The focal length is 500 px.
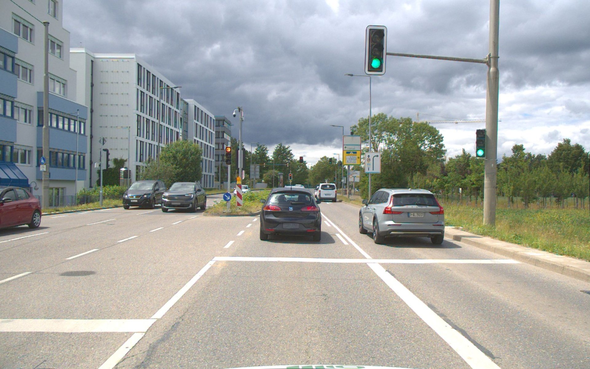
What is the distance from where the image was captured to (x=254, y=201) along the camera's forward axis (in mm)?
31089

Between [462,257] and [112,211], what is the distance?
22.6 meters

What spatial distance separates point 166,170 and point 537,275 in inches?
1861

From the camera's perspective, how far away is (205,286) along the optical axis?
7571mm

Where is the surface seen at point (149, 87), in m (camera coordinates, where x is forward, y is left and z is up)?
(77.52, 23.50, 14.02)

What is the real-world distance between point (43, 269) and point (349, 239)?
8216 mm

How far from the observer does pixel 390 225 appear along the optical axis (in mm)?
12792

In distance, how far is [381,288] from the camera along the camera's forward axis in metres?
7.61

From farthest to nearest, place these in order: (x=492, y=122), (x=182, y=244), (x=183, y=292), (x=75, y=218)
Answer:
1. (x=75, y=218)
2. (x=492, y=122)
3. (x=182, y=244)
4. (x=183, y=292)

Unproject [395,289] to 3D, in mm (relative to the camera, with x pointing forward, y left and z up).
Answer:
(7561, -1464, -1565)

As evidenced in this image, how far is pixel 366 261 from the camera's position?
10250 millimetres

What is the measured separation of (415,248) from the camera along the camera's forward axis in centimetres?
1258

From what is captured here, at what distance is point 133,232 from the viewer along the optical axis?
15.9 metres

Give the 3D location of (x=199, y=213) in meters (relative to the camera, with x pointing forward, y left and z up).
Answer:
(26.50, 5.34, -1.61)

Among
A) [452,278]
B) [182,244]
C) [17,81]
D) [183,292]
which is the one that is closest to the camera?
[183,292]

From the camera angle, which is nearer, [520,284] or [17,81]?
[520,284]

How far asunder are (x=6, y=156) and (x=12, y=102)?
14.5ft

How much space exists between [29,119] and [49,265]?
43.0 m

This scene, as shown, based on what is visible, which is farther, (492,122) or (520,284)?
(492,122)

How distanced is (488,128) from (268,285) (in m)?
10.9

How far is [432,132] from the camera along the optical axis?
75811mm

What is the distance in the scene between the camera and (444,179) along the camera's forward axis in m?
56.9
